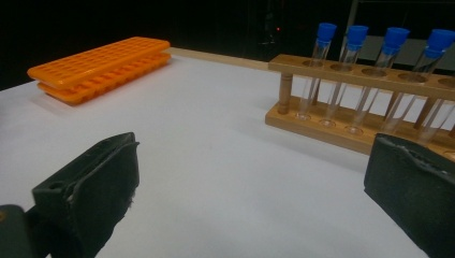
Is the blue cap near column 397, row 34 too broad to fit between fingers with a 3cm opening? Reply YES or NO.
=> NO.
Starting at the blue cap near column 397, row 34 in the picture, would you move down or up to reach the wooden rack near column 437, row 88?
=> Down.
What 3D move in camera directions (left/right, up/down, forward/back) takes the wooden rack near column 437, row 88 to the position of the orange rack near column 77, row 77? Give it in centimetres.
=> Left: 41.6cm, up: 5.0cm and forward: 18.4cm.
